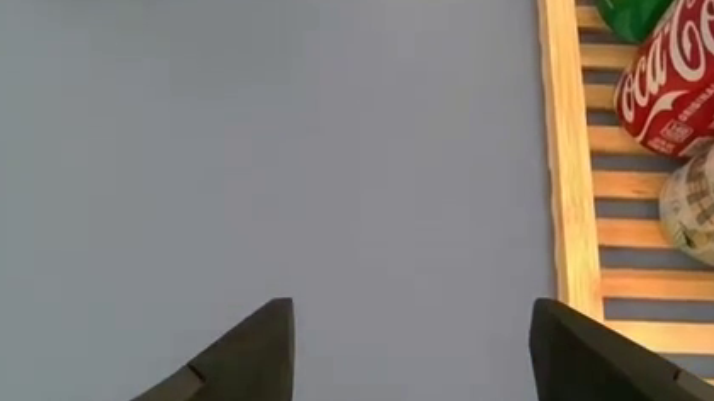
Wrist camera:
Query: Could you estimate how far the surface at 323,379 is from the camera, in cm? No need to be exact.
Result: 26
Query: In this picture, how far from the camera is the surface at 43,72, in cm? No need to be exact.
Result: 33
Query: distance from camera to the surface at 551,73, in cm? No need to be exact.
Result: 31
Query: Compute the depth of the surface at 549,107 in camera coordinates. Answer in cm. No need to be exact.
Result: 30
Query: In this picture, how far from the camera is the surface at 675,226, in cm? No need to be exact.
Result: 27
Query: The surface at 558,152 and the surface at 7,94: distance, in cm? No need to be exact.
Result: 31
Query: how about the surface at 7,94, is it farther than 10 cm from the camera
Result: Yes
